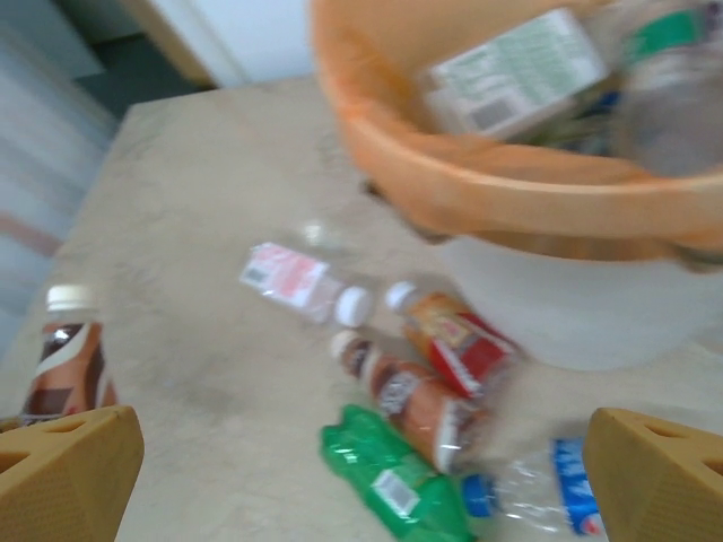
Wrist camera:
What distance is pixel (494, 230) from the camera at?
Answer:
176 mm
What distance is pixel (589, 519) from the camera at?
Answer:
298 mm
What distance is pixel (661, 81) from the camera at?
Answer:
216 mm
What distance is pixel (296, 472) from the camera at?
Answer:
428 mm
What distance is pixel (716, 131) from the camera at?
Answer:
201 mm
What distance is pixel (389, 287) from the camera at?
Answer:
478 mm
